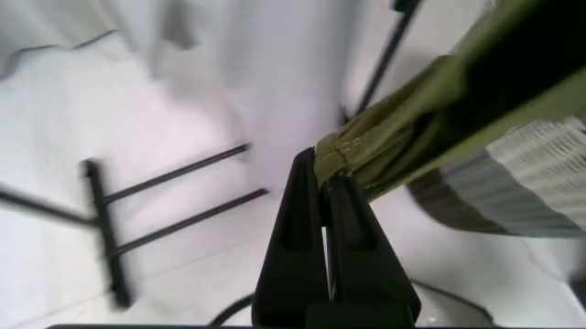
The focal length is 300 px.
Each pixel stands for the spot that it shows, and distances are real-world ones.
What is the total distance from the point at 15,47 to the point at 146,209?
696 millimetres

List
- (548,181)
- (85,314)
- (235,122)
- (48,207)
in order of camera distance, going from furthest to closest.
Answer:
(235,122)
(85,314)
(48,207)
(548,181)

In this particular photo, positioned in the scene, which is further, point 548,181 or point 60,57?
point 60,57

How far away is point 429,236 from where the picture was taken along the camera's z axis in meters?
0.805

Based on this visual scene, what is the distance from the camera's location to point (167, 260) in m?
0.756

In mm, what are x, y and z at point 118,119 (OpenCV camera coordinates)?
(-519, -141, 898)

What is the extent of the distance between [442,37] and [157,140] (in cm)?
106.7

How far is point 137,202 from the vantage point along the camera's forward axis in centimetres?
80.5

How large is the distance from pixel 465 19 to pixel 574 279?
0.947m

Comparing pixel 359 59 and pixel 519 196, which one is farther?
pixel 359 59

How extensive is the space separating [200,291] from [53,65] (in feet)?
2.855

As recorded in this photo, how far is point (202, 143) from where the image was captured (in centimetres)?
88.0

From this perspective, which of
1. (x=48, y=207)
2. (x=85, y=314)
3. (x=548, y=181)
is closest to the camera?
(x=548, y=181)

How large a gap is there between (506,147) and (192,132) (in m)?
0.771

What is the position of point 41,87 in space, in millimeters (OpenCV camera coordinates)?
(-778, -246, 926)

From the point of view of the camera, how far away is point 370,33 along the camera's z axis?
1.084 m

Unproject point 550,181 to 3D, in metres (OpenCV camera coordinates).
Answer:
(0.422, 0.026, 0.477)

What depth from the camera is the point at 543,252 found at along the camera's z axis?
31.20 inches

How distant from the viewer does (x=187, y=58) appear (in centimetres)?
99.7

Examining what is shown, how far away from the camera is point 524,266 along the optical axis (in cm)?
78.0

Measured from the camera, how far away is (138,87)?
94.4cm

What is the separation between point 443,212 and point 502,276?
23.8cm

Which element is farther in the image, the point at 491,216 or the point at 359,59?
the point at 359,59
